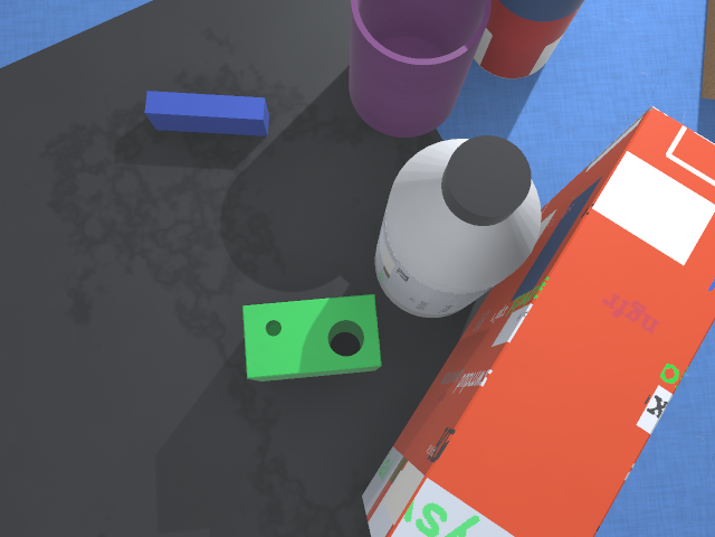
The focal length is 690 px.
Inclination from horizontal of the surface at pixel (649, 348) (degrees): 0
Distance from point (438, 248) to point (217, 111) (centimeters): 18
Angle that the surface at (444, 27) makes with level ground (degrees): 90
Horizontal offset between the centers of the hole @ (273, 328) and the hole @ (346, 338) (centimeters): 3
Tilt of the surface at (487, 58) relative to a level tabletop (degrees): 90
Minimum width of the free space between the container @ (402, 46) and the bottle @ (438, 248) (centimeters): 4
